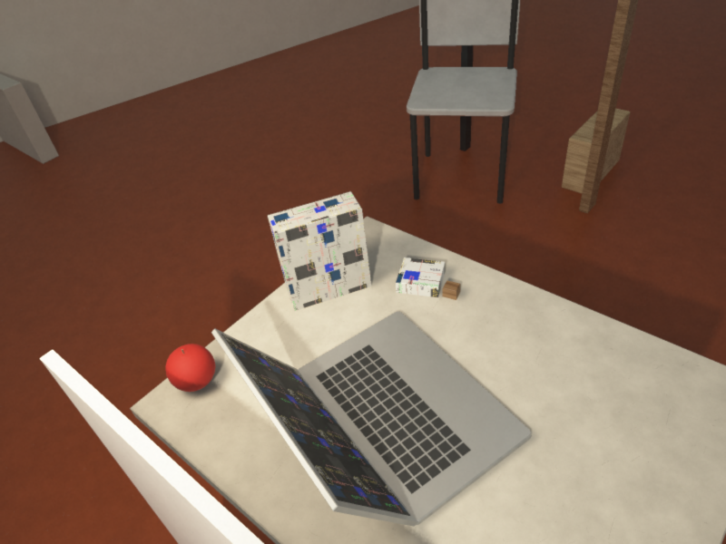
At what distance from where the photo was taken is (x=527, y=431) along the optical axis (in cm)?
86.3

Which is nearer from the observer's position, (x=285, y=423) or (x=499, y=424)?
(x=285, y=423)

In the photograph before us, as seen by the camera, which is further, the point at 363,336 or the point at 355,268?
the point at 355,268

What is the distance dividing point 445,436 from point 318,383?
0.23 m

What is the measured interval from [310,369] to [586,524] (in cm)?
48.0

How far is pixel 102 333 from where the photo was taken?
2239mm

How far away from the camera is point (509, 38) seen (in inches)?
97.52

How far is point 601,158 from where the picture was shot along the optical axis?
232.0 cm

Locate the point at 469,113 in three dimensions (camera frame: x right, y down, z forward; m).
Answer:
(0.432, -0.642, 2.330)

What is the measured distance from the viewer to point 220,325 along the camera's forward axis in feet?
7.23

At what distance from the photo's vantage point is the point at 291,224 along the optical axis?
39.52 inches

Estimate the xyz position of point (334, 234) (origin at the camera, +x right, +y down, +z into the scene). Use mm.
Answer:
(-51, -68, 1034)

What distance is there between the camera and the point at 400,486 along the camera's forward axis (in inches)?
32.24

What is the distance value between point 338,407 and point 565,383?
1.213ft

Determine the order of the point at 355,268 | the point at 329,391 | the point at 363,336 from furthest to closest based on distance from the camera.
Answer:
1. the point at 355,268
2. the point at 363,336
3. the point at 329,391

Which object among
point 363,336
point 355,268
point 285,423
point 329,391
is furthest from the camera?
point 355,268

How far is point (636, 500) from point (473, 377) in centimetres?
29.2

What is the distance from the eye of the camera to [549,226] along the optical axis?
8.026 ft

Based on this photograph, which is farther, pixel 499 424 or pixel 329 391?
pixel 329 391

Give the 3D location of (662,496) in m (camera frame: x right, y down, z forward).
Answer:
(0.409, 0.306, 0.783)

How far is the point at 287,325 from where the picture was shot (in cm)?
109.3

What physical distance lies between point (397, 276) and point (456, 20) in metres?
1.75

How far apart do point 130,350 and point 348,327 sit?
4.559 feet
